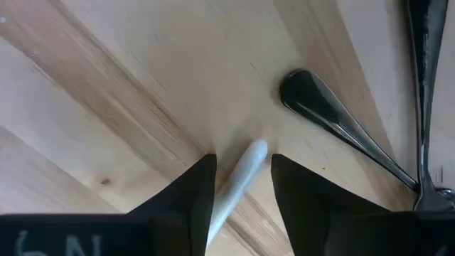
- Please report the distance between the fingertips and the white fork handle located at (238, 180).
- Something like 9 millimetres.
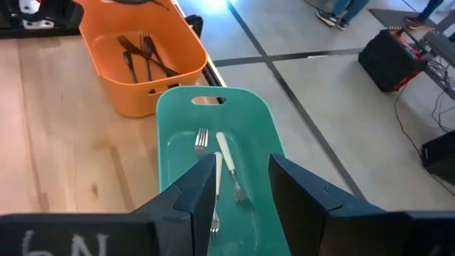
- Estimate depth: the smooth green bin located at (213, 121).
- Approximately 451 millimetres.
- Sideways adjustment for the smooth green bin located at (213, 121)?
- Something like 37 millimetres to the left.
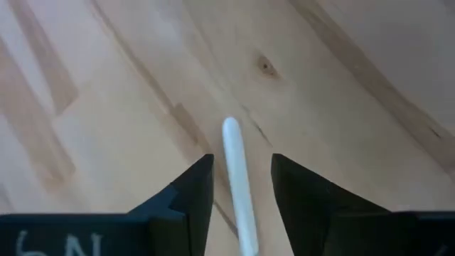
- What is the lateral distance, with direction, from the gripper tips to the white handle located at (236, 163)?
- Close to 4 millimetres to the left.
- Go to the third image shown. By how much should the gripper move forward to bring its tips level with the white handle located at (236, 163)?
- Roughly 40 millimetres.
